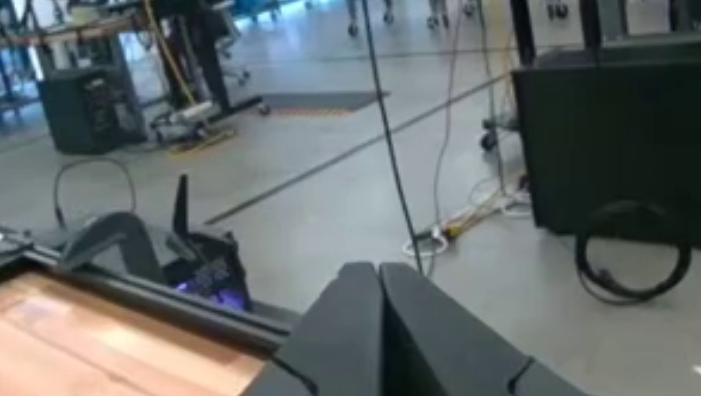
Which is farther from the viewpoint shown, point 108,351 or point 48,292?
point 48,292

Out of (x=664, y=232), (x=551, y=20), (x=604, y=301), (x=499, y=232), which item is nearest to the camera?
(x=604, y=301)

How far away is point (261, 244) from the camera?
3099 millimetres

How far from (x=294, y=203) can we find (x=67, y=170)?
1768mm

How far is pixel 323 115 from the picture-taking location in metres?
4.847

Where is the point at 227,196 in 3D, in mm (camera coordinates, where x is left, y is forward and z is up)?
(588, 3683, 8)

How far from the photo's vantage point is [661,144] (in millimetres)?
2327

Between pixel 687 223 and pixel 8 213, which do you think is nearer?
pixel 687 223

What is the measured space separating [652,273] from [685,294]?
13.7 centimetres

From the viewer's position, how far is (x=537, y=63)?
253.7 cm

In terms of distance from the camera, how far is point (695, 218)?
2360mm

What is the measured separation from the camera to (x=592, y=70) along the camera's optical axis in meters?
2.372

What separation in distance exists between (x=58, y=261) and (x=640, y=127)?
198.0 cm

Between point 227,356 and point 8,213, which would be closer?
point 227,356

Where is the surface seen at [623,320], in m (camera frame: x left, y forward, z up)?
(-0.726, 2.123, -0.325)

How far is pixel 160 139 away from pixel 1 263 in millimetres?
4308

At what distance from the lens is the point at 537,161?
8.491 feet

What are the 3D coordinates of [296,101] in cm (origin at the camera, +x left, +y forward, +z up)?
(36.6, 519.9, 65.2)

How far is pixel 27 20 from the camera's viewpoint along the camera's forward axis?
5100 mm

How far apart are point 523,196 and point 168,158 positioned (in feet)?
7.739

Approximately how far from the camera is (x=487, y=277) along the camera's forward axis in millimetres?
2510

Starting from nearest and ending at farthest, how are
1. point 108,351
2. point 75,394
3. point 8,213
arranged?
point 75,394 < point 108,351 < point 8,213

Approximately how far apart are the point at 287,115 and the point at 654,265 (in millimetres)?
3071
